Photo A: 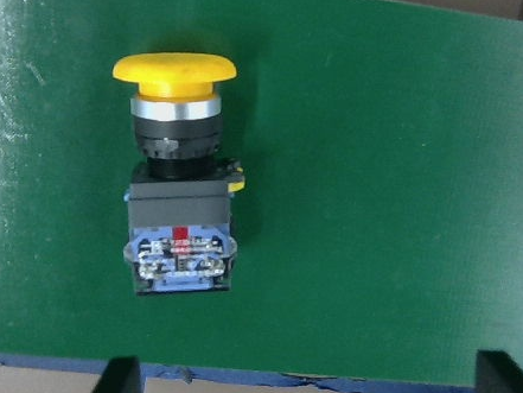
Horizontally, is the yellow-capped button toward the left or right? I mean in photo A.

left

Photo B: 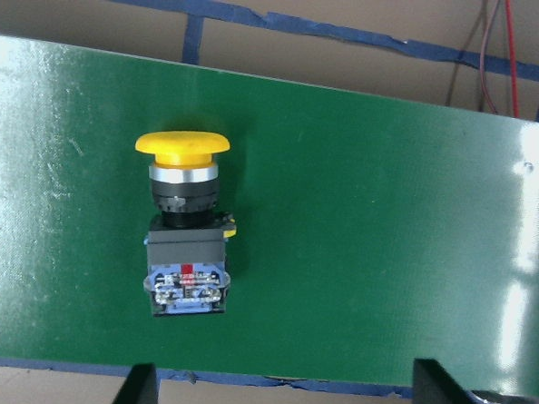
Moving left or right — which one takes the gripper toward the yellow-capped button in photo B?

left

